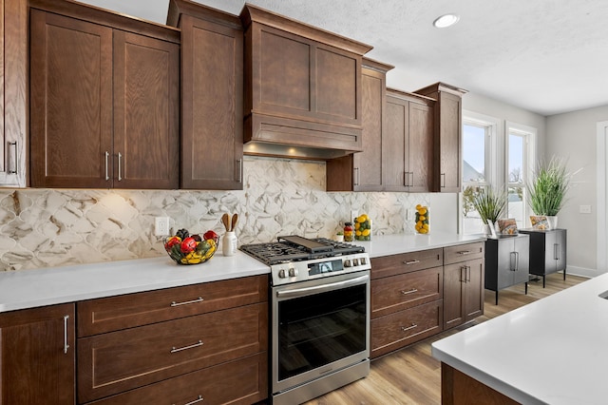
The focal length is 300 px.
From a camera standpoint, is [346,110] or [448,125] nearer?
[346,110]

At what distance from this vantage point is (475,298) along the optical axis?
305 centimetres

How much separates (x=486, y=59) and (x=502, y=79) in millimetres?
750

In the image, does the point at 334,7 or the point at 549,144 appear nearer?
the point at 334,7

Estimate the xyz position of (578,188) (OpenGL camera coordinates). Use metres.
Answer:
(4.47, 0.22, -4.95)

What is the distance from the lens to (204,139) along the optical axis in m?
1.97

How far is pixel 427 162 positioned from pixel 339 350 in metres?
2.11

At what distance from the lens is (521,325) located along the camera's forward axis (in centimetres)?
99

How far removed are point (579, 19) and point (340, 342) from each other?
3.12 metres

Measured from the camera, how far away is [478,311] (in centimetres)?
310

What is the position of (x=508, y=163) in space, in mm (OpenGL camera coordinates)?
(3082, 579, -4570)

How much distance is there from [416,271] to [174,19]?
102 inches

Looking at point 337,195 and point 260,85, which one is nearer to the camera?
point 260,85

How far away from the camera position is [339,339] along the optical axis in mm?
2076

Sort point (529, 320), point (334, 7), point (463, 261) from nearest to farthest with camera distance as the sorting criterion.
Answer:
point (529, 320), point (334, 7), point (463, 261)

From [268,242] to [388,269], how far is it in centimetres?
99

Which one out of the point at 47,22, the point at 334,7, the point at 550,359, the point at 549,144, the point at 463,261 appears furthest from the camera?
the point at 549,144

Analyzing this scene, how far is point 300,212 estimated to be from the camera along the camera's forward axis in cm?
276

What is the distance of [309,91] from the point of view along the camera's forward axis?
2.22 m

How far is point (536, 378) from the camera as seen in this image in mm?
705

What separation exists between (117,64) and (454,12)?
7.79ft

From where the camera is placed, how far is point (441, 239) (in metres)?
2.97

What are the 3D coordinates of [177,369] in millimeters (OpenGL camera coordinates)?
(-668, -878, -1600)
